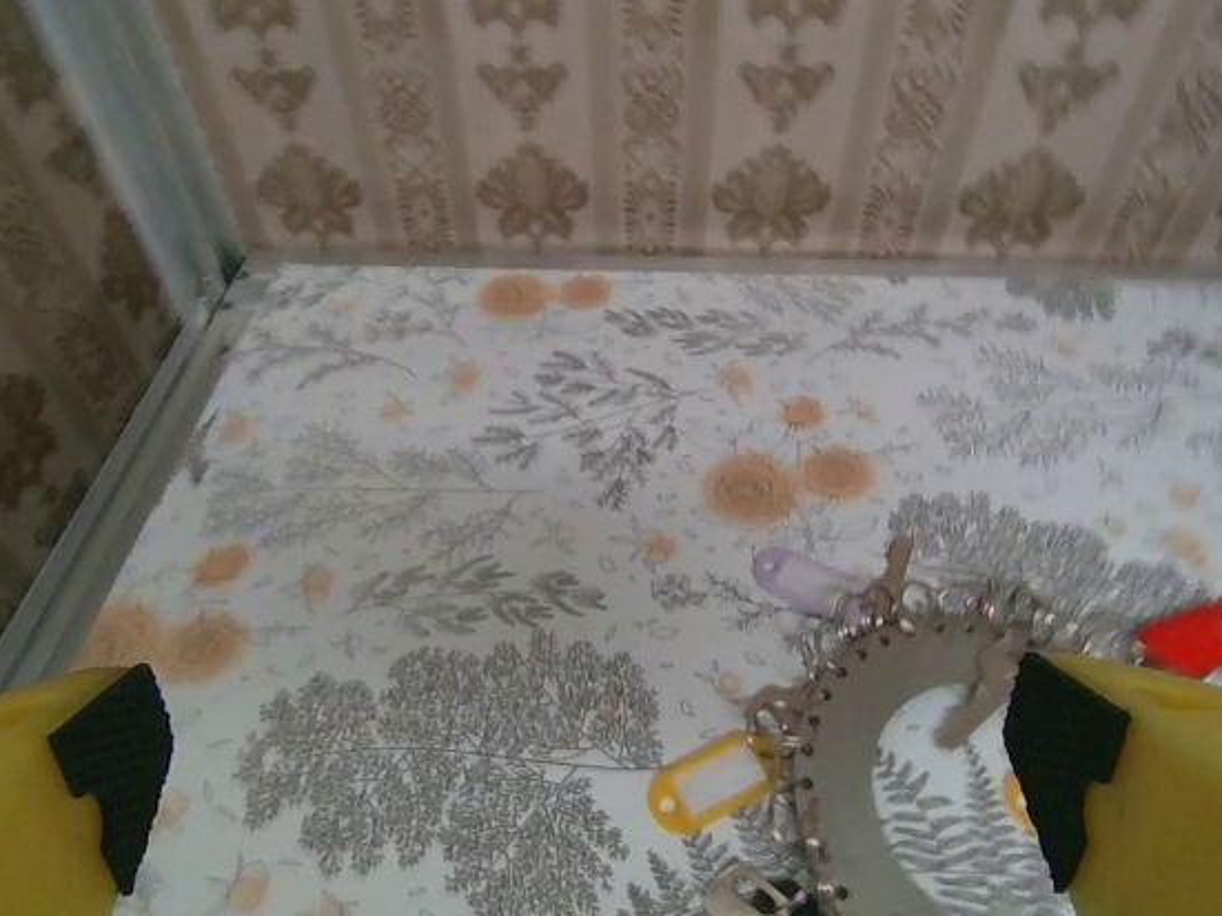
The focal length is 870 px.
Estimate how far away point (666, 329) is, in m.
0.469
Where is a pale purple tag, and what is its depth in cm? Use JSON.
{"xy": [810, 579], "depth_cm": 35.3}
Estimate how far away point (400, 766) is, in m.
0.313
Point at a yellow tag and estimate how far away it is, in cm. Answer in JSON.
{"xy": [713, 779], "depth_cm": 30.4}
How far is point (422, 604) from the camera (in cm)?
36.0
